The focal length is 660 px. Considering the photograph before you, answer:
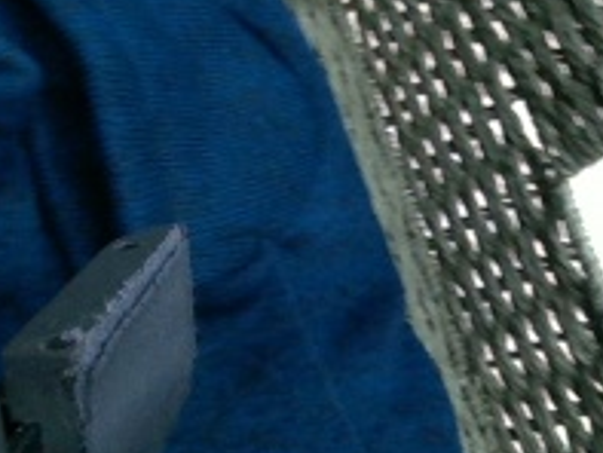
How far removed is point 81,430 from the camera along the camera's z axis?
6.7 cm

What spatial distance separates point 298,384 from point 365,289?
40 mm

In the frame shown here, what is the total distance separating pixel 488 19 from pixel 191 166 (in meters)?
0.10

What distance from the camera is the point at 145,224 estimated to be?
156 mm

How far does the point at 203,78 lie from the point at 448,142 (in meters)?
0.09

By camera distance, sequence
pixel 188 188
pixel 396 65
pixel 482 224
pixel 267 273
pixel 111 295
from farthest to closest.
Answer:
1. pixel 396 65
2. pixel 482 224
3. pixel 267 273
4. pixel 188 188
5. pixel 111 295

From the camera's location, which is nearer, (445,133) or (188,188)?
(188,188)

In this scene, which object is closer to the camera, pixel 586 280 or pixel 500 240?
pixel 586 280

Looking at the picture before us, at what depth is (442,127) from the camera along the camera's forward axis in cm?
22.8

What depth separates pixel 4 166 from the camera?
0.16 m

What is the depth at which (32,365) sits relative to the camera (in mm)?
66

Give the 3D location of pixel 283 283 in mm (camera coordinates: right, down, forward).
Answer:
(-5, 16, 192)

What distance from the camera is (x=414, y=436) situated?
18.7 cm

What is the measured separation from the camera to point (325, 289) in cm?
19.9

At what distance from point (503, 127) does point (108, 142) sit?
0.385 feet

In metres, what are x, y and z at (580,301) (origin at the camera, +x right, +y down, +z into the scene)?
(0.079, 0.021, 0.182)

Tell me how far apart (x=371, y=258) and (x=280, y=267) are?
0.03 meters

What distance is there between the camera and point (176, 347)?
0.295 ft

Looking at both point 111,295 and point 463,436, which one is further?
point 463,436

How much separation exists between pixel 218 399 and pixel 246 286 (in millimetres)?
31

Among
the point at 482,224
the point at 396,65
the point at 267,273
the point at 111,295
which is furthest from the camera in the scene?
the point at 396,65

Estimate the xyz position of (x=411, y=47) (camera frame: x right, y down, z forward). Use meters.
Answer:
(0.041, -0.065, 0.239)

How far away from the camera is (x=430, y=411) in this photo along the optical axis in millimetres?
193
